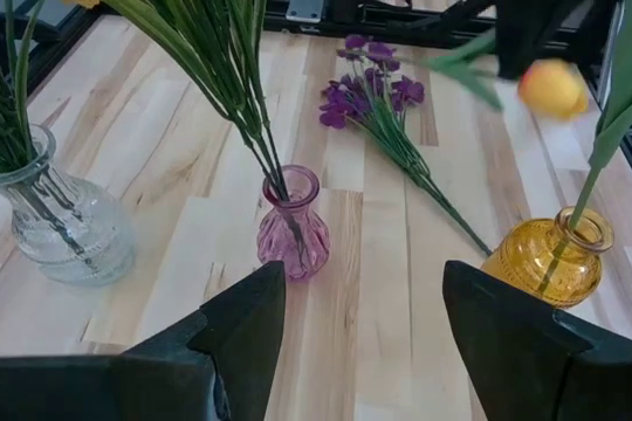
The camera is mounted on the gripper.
Q: State the distance between the gripper fingertips and the purple vase near 292,222.
A: 6.5 inches.
